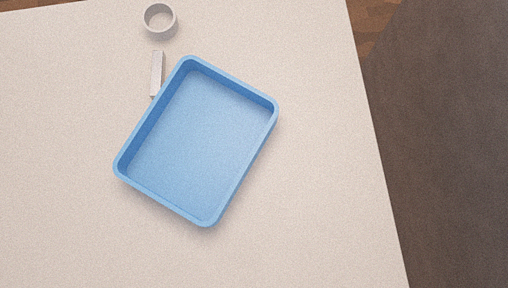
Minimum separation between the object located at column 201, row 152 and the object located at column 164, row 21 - 7.0 centimeters
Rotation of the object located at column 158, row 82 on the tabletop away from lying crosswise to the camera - 89°
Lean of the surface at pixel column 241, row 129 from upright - 90°
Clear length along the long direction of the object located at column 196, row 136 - 22.5 centimeters
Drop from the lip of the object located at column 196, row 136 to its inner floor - 5.1 centimeters
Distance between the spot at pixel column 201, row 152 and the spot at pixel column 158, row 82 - 14.7 centimeters
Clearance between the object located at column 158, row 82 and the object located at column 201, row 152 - 0.6 centimeters
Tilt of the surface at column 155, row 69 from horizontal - 0°
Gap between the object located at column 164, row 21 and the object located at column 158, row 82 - 2.9 centimeters
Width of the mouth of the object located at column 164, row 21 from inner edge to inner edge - 5.3 centimeters
